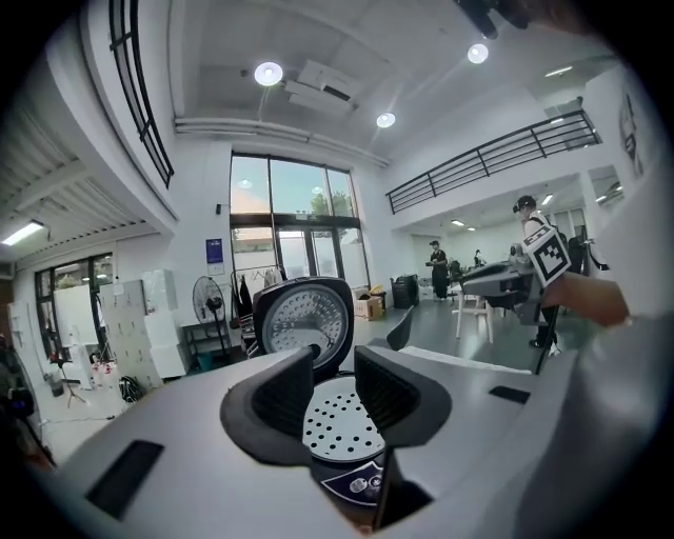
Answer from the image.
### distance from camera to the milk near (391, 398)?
Not in this picture.

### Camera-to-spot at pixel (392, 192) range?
Approx. 4.97 metres.

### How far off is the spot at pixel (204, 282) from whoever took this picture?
Approx. 2.38 metres.

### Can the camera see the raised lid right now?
Yes.

